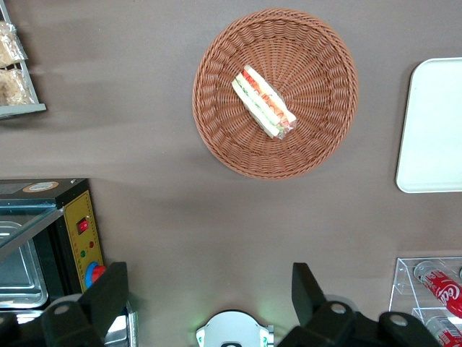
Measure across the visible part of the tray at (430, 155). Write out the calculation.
Real size ≈ 26.8 cm
Opposite edges: (429, 60), (429, 191)
Size in the image = 191 - 60 = 131 px
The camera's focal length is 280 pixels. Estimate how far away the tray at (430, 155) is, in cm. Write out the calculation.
Depth = focal length * real size / size in the image = 280 * 26.8 / 131 = 57.3 cm
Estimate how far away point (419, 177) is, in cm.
59.3
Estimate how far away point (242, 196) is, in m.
0.617
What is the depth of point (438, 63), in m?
0.521
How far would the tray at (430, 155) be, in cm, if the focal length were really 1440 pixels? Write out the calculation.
Depth = focal length * real size / size in the image = 1440 * 26.8 / 131 = 294.6 cm
